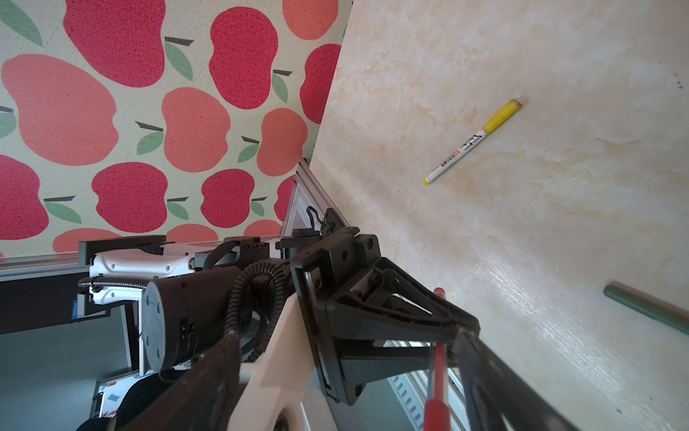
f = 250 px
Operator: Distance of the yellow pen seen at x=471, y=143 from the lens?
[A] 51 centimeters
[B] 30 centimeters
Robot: B
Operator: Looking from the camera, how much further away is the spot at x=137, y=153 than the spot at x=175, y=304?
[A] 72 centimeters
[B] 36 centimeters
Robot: B
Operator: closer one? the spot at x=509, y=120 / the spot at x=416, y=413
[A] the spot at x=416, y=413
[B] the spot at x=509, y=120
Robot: B
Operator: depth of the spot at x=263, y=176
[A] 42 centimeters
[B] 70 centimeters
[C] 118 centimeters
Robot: B
